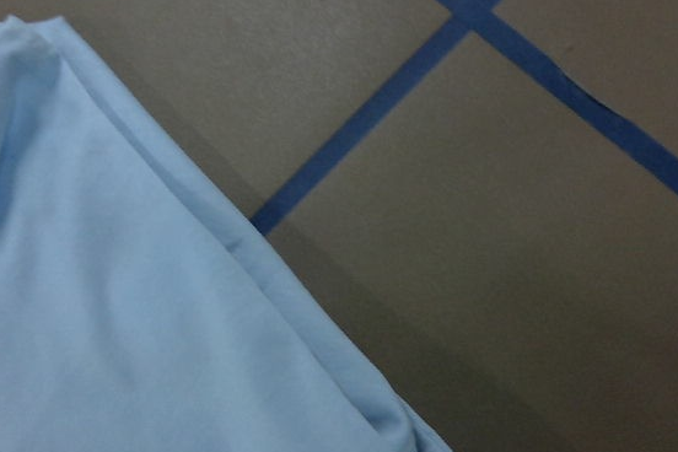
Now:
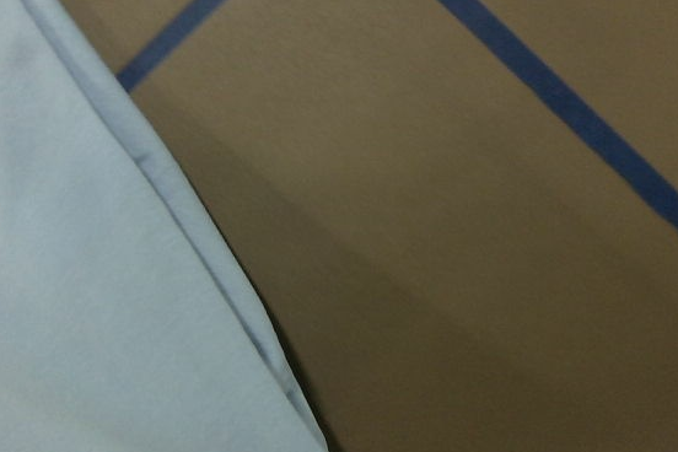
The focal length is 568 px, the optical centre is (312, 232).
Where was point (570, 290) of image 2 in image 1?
out of view
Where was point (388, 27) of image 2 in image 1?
[545, 157]
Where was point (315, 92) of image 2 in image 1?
[472, 225]
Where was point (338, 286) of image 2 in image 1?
[514, 430]
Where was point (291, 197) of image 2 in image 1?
[455, 334]
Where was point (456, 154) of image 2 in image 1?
[632, 287]
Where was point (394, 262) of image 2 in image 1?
[575, 403]
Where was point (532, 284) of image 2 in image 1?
out of view
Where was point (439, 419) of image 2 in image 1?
out of view
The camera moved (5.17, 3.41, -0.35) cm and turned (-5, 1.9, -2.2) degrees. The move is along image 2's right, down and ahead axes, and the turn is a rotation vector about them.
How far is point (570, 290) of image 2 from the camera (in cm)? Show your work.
Match in image 1: out of view, so can't triangulate
Estimated depth ≈ 19.4 cm
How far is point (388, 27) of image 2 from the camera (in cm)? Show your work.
Match in image 1: (545, 157)
Lens distortion: small
With the camera's turn undone = (545, 157) rotated by (5, -1.9, 2.2) degrees = (530, 116)
Parallax in x = 530 - 388 = 142 px
Pixels from centre = 530 - 312 = 218 px
Depth = (focal length × move right - pixels from centre × move ahead) / parallax = (568 × 5.17 - 218 × (-0.35)) / 142 = (2936.56 - (-76.3)) / 142 = 3012.86 / 142 = 21.2 cm
